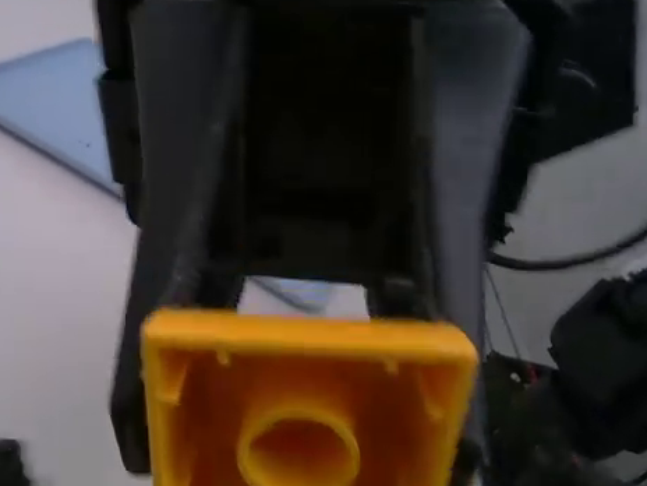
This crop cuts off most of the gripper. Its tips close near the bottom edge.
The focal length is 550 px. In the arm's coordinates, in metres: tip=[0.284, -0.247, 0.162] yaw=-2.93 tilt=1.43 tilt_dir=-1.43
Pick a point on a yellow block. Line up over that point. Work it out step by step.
Yellow block: pixel (303, 460)
Where the gripper would land: (274, 472)
Offset right in the image ~ -0.013 m (measured in the arm's xy plane; from this camera angle, the point appears right of the landing spot)
Offset up in the image ~ -0.024 m (measured in the arm's xy plane; from this camera angle, the point appears above the landing spot)
Image right, in the arm's axes = (cos(yaw), sin(yaw)) = (cos(-2.93), sin(-2.93)) = (-0.978, -0.210)
Image up, in the arm's axes = (-sin(yaw), cos(yaw)) = (0.210, -0.978)
Move = offset right * image right + offset up * image up = -0.013 * (-0.978, -0.210) + (-0.024) * (0.210, -0.978) = (0.008, 0.026) m
Goal = tip + move = (0.284, -0.247) + (0.008, 0.026) = (0.292, -0.221) m
Distance to move = sqrt(0.008**2 + 0.026**2) = 0.027 m
Lined up to begin with (within 0.02 m)? 0.027 >= 0.02, so no
